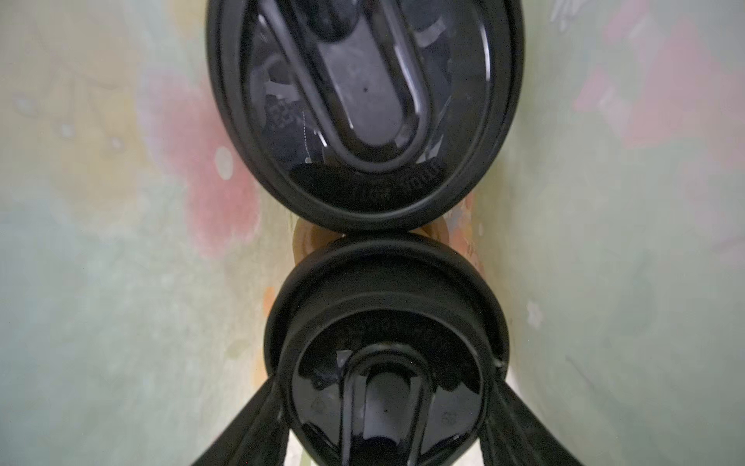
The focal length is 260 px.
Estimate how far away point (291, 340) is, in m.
0.07
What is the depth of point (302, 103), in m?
0.07
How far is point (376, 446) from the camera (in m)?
0.08
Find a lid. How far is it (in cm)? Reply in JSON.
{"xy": [366, 94], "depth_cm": 6.4}
